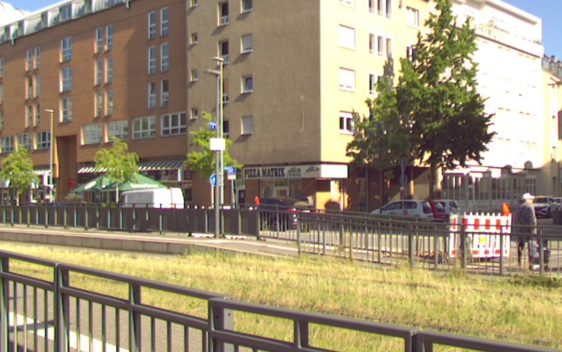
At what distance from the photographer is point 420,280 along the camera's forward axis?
12.0 meters

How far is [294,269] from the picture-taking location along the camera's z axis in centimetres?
1392

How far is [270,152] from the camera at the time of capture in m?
45.7

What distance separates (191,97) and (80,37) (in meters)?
17.8

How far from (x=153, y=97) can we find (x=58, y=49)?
51.3 ft

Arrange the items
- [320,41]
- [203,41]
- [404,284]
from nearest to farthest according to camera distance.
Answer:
[404,284]
[320,41]
[203,41]

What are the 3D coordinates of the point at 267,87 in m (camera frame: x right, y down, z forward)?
(-0.92, -5.72, 46.05)

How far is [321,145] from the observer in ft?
141

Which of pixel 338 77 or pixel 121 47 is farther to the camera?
pixel 121 47

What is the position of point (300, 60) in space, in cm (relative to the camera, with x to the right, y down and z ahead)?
(123, -709, 4400)

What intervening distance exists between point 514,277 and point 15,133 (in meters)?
67.9

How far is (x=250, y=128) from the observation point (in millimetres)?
47295

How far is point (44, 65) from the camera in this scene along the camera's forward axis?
67758 millimetres

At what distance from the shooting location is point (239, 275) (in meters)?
13.2

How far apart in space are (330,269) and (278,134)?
105 ft

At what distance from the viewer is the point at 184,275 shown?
1291 cm

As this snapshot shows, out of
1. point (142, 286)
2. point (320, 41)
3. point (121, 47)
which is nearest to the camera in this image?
point (142, 286)

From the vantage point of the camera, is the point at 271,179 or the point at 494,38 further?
the point at 494,38

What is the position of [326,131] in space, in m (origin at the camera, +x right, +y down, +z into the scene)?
(2.81, -2.66, 43.17)

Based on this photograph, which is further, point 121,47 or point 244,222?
point 121,47

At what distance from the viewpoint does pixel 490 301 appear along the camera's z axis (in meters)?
9.55

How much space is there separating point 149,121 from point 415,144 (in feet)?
75.7

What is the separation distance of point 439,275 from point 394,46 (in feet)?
127
